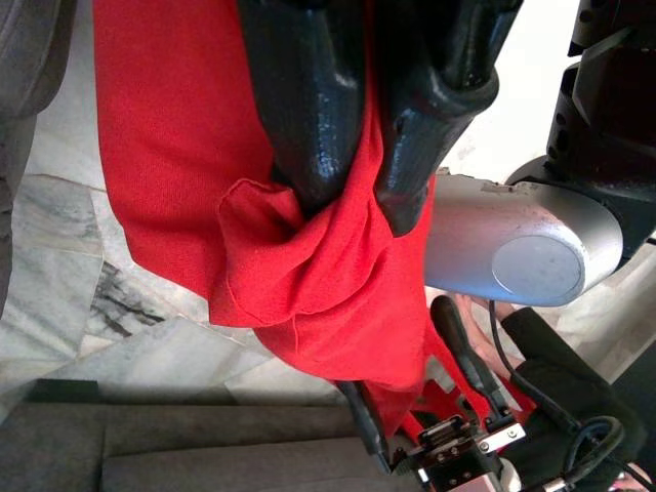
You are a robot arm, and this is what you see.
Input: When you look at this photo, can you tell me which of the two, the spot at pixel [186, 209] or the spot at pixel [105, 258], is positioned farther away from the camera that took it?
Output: I think the spot at pixel [105, 258].
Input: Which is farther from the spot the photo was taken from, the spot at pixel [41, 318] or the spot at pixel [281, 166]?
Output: The spot at pixel [41, 318] is further away.
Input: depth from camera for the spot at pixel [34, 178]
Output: Around 718 millimeters.
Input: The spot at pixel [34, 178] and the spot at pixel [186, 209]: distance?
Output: Around 783 millimeters.
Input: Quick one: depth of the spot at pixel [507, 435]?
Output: Maybe 253 millimeters.
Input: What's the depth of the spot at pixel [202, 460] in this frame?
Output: 867 millimeters from the camera.
